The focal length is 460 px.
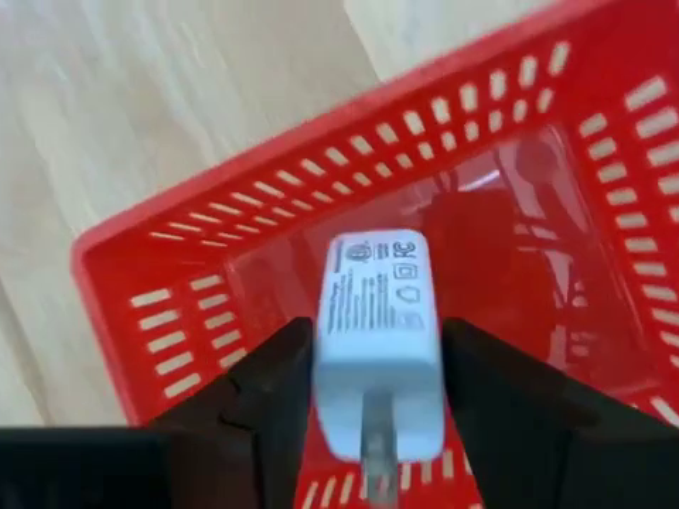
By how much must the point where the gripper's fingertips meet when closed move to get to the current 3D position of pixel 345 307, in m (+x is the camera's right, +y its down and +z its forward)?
(-0.007, -0.008, -0.014)

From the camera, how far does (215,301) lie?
0.161 meters

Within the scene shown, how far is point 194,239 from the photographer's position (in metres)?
0.145

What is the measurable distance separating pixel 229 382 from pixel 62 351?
0.167 metres

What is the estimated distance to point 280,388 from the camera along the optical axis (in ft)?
0.236

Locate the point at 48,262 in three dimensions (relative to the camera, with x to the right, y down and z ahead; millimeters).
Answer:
(-128, 3, 199)

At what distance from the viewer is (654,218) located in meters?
0.120

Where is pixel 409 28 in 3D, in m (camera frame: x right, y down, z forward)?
(0.024, -0.077, 0.158)

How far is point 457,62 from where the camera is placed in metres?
0.099

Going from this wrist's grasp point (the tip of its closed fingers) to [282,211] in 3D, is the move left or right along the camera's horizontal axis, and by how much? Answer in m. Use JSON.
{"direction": "left", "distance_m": 0.027}

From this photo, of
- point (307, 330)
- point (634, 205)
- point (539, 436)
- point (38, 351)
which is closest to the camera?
point (539, 436)

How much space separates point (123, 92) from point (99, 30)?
0.028 metres

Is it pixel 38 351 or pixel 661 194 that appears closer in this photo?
pixel 661 194

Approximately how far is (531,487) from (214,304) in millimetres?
120

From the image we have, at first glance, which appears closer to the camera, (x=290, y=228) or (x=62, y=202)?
(x=290, y=228)

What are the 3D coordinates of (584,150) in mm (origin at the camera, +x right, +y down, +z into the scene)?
(74, -31, 139)

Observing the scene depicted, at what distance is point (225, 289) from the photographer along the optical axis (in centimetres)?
16.9

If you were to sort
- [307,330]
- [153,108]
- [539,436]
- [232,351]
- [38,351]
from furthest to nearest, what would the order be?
[38,351]
[153,108]
[232,351]
[307,330]
[539,436]

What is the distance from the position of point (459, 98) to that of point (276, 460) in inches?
3.54

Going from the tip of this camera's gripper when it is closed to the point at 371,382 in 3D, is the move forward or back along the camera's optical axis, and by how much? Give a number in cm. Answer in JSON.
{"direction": "back", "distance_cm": 2.1}

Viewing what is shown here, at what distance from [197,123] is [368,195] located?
75 mm

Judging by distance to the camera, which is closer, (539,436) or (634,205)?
(539,436)

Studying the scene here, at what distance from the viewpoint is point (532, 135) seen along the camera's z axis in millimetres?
147

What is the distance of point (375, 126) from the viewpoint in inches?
4.33

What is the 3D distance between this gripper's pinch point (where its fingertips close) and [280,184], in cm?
4.8

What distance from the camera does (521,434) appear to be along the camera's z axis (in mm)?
69
